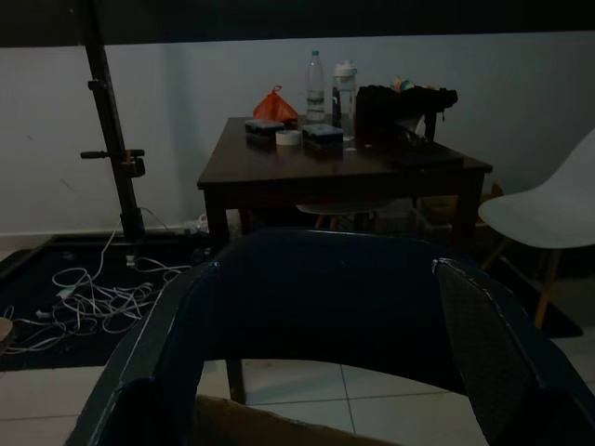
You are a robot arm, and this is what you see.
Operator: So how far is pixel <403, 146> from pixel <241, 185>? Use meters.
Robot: ~0.520 meters
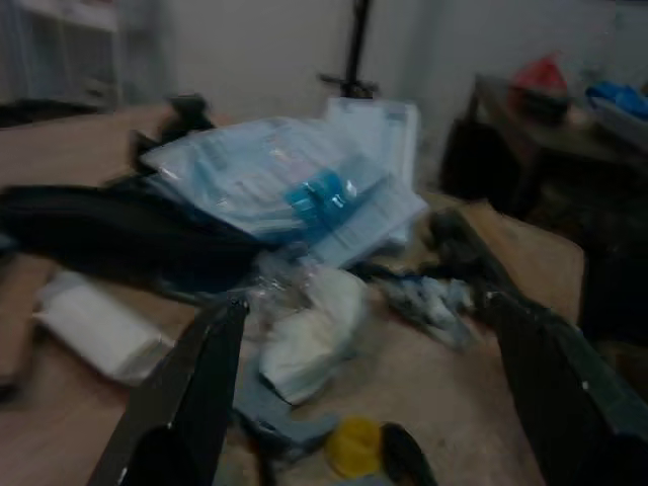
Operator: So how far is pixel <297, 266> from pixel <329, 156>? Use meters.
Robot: ~0.134 meters
